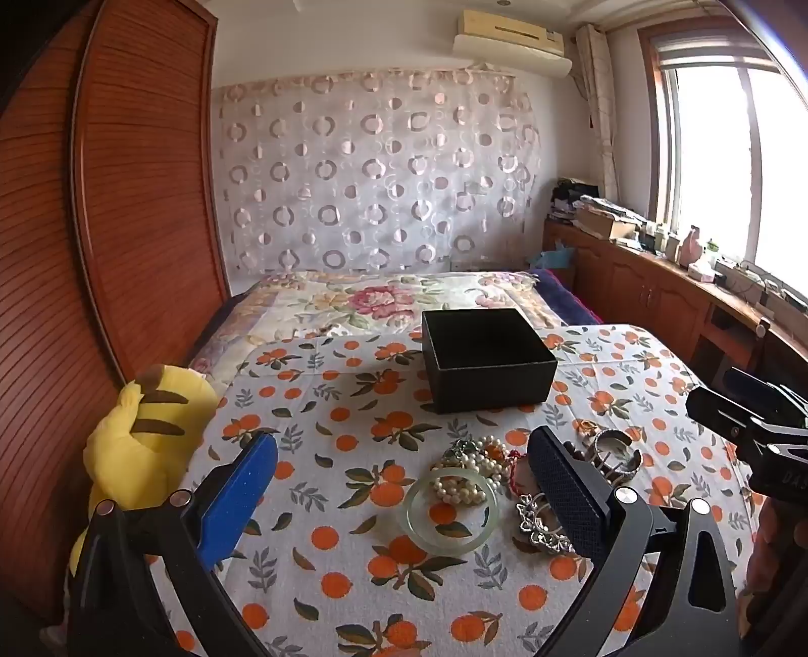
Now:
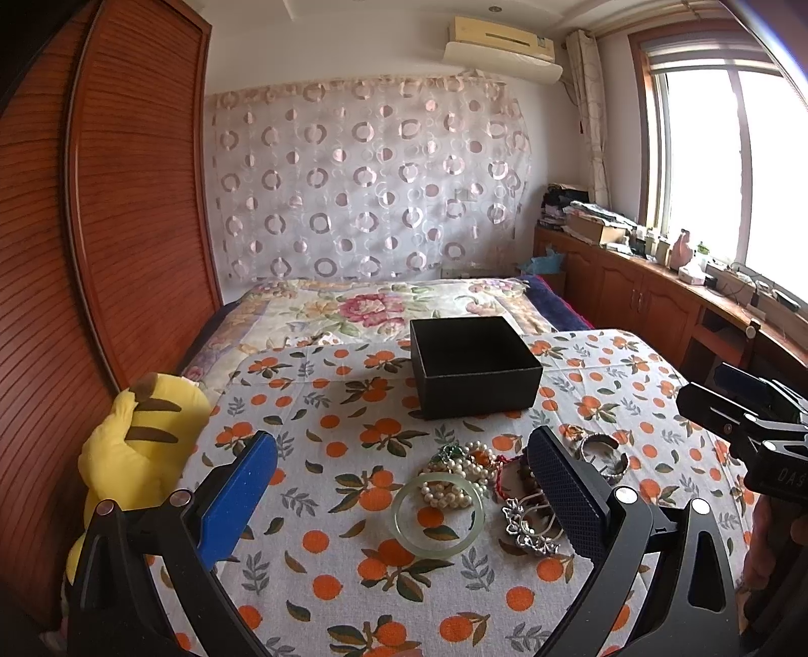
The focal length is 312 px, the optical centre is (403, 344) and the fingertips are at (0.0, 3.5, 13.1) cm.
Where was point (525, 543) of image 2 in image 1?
[539, 541]
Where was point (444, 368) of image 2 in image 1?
[457, 361]
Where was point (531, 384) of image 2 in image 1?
[545, 378]
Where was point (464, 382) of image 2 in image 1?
[479, 374]
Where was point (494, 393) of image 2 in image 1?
[507, 386]
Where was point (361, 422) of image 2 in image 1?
[372, 415]
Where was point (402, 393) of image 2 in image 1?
[414, 385]
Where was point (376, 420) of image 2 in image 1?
[388, 413]
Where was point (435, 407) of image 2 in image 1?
[448, 400]
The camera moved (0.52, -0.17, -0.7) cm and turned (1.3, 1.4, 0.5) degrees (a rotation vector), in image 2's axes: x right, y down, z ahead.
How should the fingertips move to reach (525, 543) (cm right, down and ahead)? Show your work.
Match in image 1: (539, 541)
Lens distortion: too large to triangulate
Depth ~ 18.6 cm
Right of the camera ~ 9.1 cm
Down from the camera ~ 15.0 cm
Offset = (right, down, depth) - fingertips = (9.1, 15.0, 18.6) - (0.0, 3.5, 13.1) = (9.1, 11.5, 5.5) cm
Between the fingers? no
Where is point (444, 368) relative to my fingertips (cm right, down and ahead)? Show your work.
Match in image 1: (457, 361)
Lens distortion: small
Without the rotation = (457, 361) rotated by (-1.3, -1.4, -0.5) degrees = (449, 368)
Disparity in x = 449 - 444 = 5 px, too small to triangulate
Depth ~ 38.9 cm
Right of the camera = (x - centre x) * depth / focal length = (444 - 403) * 38.9 / 312 = 5.1 cm
Down from the camera = (y - centre y) * depth / focal length = (368 - 344) * 38.9 / 312 = 3.0 cm
Offset = (right, down, depth) - fingertips = (5.1, 3.0, 38.9) - (0.0, 3.5, 13.1) = (5.1, -0.5, 25.8) cm
Between the fingers? no
